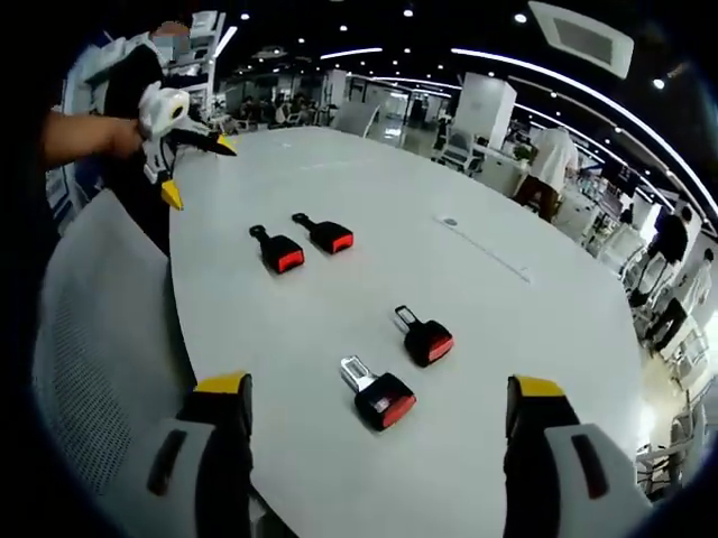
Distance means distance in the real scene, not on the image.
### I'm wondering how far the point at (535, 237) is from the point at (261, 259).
~0.795 m

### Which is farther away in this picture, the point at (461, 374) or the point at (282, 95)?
The point at (282, 95)

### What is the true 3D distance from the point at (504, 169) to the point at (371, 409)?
~3.223 m

